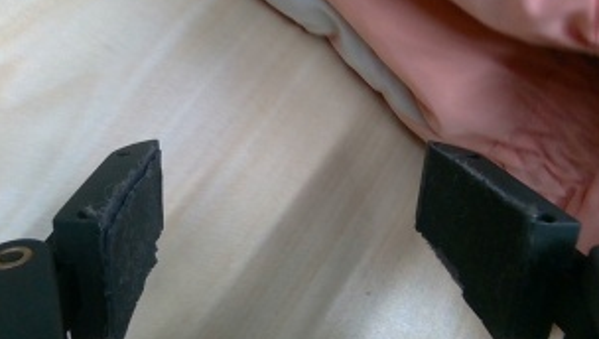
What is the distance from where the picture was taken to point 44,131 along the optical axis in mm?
117

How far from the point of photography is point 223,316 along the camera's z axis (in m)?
0.115

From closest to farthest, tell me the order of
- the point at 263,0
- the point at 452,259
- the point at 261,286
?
the point at 452,259
the point at 261,286
the point at 263,0

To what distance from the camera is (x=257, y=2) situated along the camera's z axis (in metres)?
0.147

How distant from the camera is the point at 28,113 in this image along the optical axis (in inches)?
4.61

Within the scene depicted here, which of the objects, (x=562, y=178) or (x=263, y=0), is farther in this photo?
(x=263, y=0)

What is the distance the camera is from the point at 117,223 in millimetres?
68

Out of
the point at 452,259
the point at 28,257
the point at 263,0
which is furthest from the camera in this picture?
the point at 263,0

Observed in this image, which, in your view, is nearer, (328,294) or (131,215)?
(131,215)

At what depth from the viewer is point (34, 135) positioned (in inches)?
4.56

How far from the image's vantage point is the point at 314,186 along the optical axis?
0.132 meters

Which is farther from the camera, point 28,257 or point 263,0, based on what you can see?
point 263,0

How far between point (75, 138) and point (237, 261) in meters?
0.059

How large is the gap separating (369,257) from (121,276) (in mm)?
78

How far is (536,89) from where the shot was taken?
4.93 inches

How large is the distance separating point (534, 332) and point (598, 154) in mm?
72

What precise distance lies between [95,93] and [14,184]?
0.034 meters

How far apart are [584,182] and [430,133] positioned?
0.133 ft

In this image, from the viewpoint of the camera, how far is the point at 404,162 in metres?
0.142

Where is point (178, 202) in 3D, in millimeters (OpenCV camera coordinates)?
(-35, 9, 121)

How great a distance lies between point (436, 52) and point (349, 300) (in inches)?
2.91

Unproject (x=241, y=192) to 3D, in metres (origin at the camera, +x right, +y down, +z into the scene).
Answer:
(-0.017, 0.007, 0.126)

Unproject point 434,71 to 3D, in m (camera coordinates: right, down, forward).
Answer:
(0.036, -0.026, 0.118)
